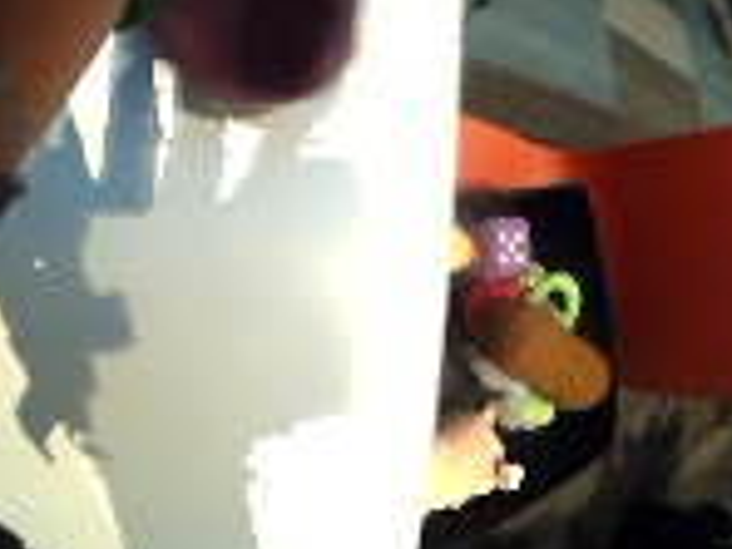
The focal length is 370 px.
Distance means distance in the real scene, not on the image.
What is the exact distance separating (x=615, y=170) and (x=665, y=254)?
148 mm

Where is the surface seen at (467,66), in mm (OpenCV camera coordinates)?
(333, -670, 1063)

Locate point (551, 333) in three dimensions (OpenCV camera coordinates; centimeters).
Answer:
(19.2, 7.2, 37.8)

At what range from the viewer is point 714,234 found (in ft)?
1.174

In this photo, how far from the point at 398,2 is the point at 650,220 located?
48.6 cm

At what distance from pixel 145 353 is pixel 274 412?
2.29 inches

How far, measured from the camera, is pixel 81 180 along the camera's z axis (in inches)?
4.94

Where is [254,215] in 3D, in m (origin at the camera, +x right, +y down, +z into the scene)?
(-0.046, -0.023, 0.152)

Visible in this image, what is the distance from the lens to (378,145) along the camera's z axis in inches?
6.43

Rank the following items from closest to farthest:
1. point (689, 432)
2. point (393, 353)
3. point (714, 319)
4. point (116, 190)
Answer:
1. point (116, 190)
2. point (393, 353)
3. point (714, 319)
4. point (689, 432)

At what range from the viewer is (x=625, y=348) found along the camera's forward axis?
500 millimetres

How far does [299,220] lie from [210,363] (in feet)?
0.231

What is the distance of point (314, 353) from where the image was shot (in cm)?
16.5

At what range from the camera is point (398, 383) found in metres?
0.179

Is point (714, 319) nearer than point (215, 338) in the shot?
No

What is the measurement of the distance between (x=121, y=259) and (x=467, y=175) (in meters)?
0.450

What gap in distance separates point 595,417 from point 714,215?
1.056ft

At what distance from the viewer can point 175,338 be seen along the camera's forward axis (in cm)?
14.8

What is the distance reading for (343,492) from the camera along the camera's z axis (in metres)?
0.179

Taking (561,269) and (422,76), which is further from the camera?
(561,269)

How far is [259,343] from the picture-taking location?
0.158 meters

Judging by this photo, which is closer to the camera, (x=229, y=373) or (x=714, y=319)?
(x=229, y=373)

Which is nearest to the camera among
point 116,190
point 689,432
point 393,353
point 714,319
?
point 116,190
